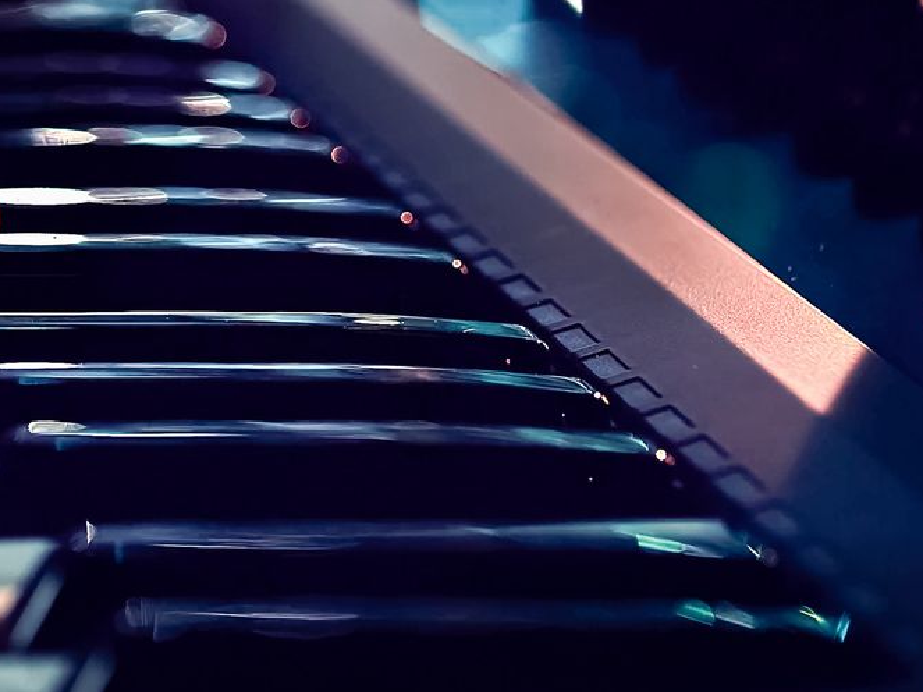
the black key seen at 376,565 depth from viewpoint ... 0.258 m.
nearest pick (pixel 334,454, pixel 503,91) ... Pixel 334,454.
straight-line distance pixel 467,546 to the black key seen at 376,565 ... 0.010 m.
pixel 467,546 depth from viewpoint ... 0.261 m.
